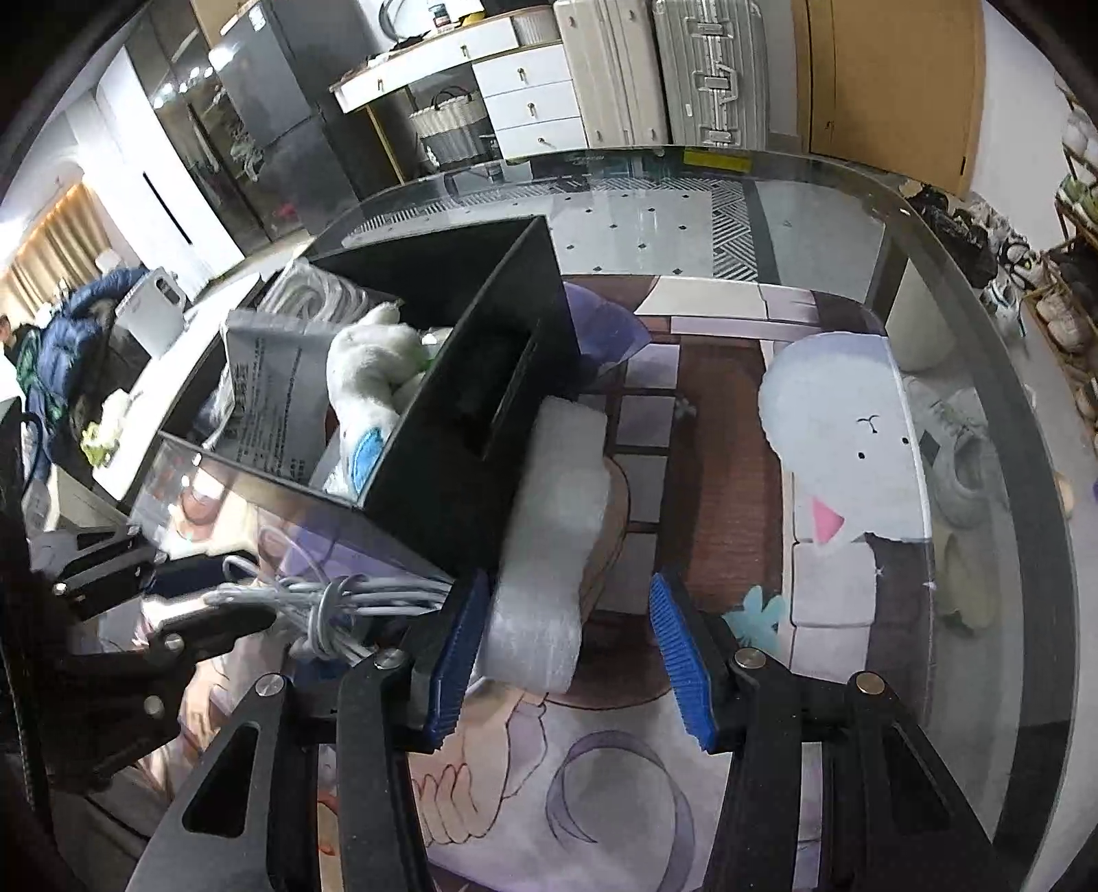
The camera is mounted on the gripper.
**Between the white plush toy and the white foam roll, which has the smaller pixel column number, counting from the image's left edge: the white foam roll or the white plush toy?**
The white plush toy.

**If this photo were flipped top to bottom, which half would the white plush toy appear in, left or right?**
Left.

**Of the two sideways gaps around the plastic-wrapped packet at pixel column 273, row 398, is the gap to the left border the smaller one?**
Yes.

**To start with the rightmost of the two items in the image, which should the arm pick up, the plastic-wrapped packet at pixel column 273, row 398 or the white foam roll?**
The white foam roll.

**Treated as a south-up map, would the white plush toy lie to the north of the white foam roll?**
No.

